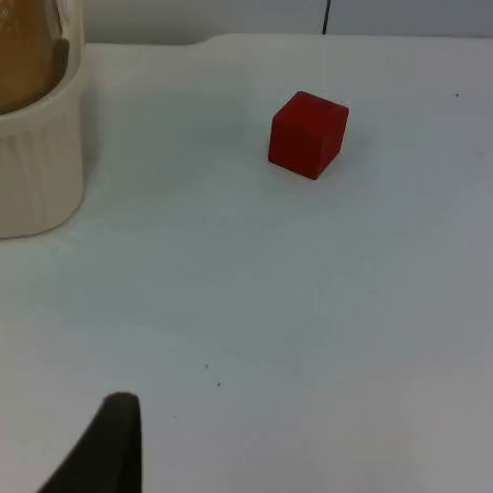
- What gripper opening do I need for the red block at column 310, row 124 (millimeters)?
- 68 millimeters
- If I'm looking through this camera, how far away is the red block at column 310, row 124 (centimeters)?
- 54.2 centimeters
